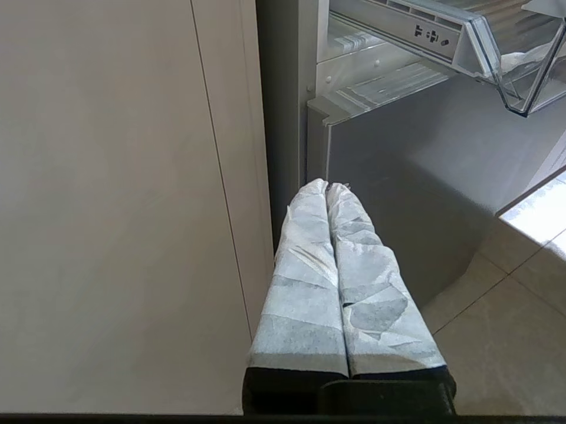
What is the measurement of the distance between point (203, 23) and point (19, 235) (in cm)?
26.6

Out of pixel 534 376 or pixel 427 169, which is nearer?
pixel 427 169

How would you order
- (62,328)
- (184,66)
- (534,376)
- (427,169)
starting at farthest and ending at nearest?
(534,376), (427,169), (62,328), (184,66)

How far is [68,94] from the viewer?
0.33 m

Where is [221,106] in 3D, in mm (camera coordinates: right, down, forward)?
(-67, -114, 421)

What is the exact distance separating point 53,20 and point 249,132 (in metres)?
0.22

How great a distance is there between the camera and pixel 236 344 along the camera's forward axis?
75.5cm

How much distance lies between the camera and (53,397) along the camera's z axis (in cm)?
54.2

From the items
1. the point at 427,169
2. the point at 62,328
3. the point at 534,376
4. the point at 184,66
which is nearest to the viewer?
the point at 184,66

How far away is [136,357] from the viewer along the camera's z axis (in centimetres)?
59.6

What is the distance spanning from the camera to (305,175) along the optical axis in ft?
1.71

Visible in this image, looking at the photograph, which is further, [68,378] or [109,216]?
[68,378]

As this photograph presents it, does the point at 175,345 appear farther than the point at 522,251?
No

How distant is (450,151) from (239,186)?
1.131 ft

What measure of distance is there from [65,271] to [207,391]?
497mm

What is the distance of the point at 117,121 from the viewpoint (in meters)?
0.36

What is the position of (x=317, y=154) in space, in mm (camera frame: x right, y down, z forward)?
(40, -69, 458)

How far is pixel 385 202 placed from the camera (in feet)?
1.92

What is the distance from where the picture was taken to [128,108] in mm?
362

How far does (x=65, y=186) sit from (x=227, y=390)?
65.0cm

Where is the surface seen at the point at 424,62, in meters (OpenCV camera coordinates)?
(0.189, -0.201, 0.515)

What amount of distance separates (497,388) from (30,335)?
104.0 centimetres

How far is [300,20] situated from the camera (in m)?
0.39
